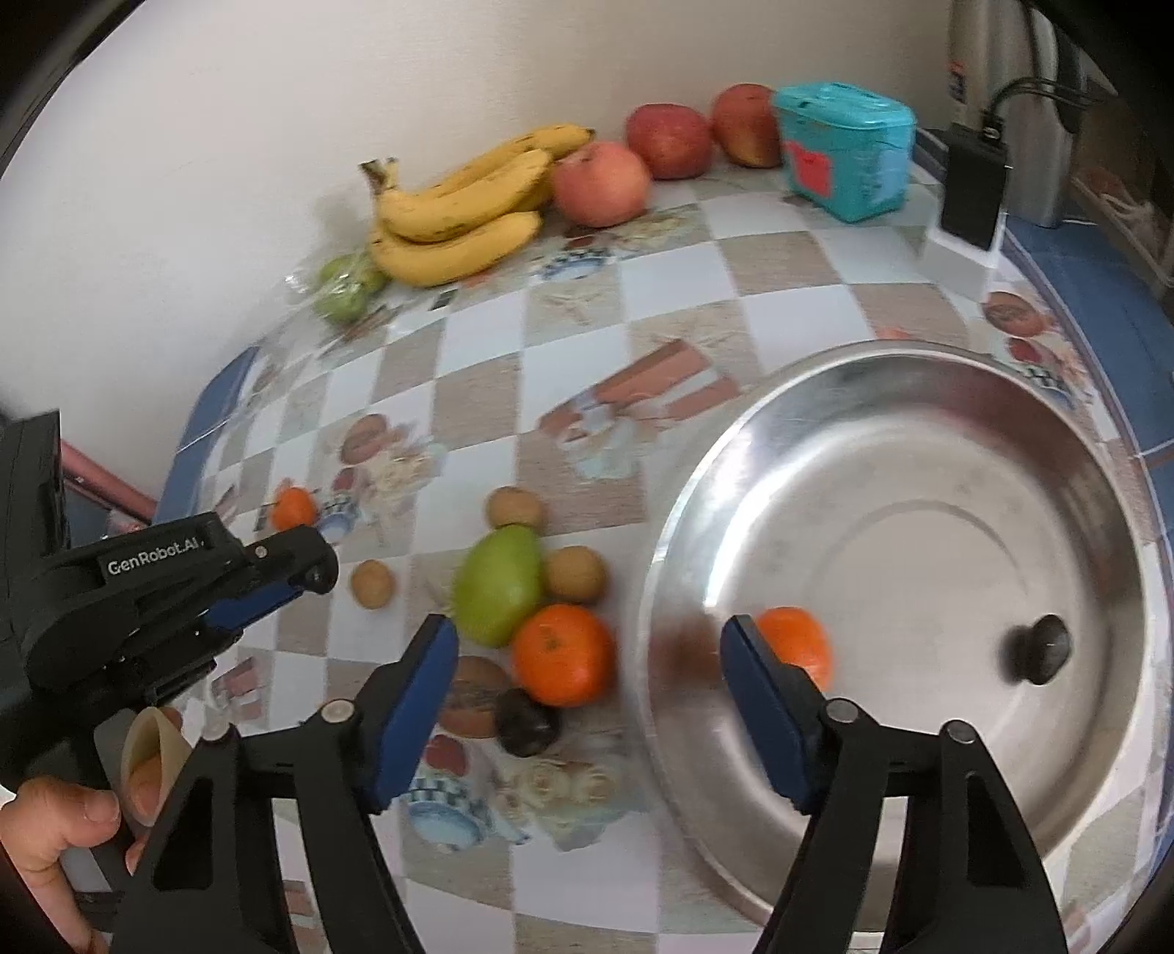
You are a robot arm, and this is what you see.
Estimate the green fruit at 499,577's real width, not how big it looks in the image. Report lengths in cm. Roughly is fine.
roughly 4 cm
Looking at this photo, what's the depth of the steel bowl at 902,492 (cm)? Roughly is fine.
It's about 16 cm away.
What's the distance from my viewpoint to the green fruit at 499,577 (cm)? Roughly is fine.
The depth is 18 cm.
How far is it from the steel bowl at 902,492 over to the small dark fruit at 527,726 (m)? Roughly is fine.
My estimate is 0.18 m.
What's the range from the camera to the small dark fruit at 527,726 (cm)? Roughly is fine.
16 cm from the camera.
